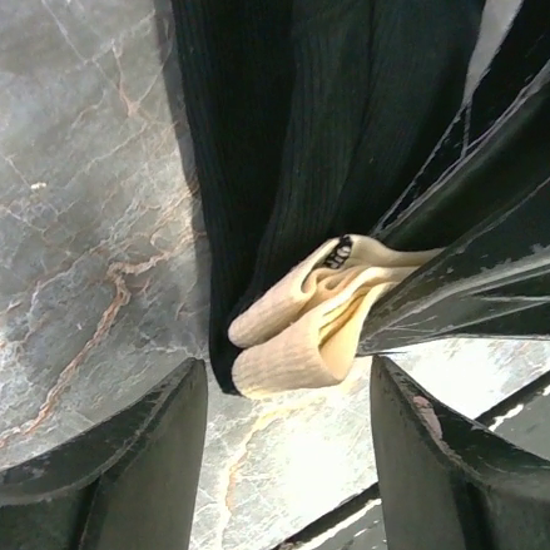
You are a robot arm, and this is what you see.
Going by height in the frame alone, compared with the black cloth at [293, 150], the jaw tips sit lower.
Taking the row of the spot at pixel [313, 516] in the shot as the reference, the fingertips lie above it.
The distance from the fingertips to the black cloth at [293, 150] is 0.06 m.
